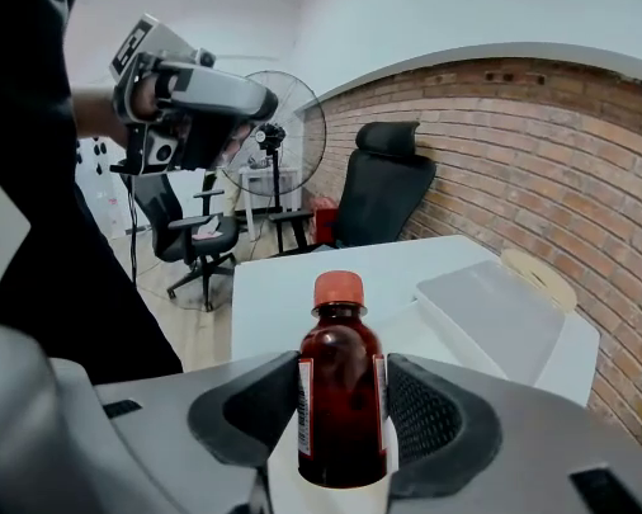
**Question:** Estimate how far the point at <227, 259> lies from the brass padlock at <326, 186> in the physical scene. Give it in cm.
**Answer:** I can't find the brass padlock in this picture.

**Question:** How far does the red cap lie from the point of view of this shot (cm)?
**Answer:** 12 cm

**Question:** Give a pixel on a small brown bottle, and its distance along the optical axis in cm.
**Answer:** <341, 390>, 9 cm

